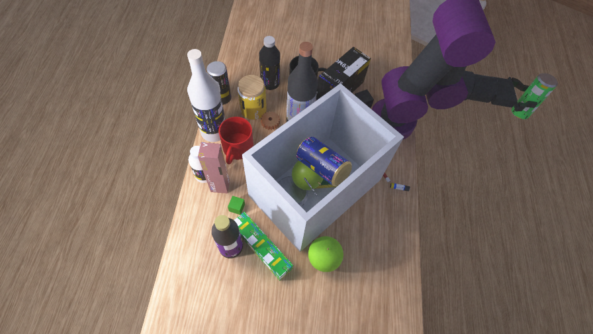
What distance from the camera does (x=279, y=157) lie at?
3.064ft

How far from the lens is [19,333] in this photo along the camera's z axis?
4.700 ft

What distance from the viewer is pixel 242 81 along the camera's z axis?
103.5 cm

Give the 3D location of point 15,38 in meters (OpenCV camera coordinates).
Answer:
(-1.556, -0.713, 2.114)

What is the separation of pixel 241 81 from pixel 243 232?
0.41 m

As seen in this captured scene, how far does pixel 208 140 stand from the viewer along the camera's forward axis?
1.08 meters

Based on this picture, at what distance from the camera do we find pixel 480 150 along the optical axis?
75.33 inches

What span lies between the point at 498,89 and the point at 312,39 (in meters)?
0.59

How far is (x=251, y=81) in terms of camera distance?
103.6cm

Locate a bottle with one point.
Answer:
(227,236)

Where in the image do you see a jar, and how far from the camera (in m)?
(252, 97), 1.025 m

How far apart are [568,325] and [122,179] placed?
1989 millimetres

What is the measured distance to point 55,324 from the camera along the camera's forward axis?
57.21 inches

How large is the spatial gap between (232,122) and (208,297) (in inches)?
17.76

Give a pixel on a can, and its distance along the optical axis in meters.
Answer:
(221, 78), 1.036 meters

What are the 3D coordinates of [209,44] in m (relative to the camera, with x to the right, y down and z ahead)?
(-0.493, -0.695, 2.162)

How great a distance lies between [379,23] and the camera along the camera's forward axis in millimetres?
1334

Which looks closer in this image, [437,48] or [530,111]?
[437,48]

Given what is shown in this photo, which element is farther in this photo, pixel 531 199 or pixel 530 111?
pixel 531 199

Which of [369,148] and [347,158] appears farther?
[347,158]
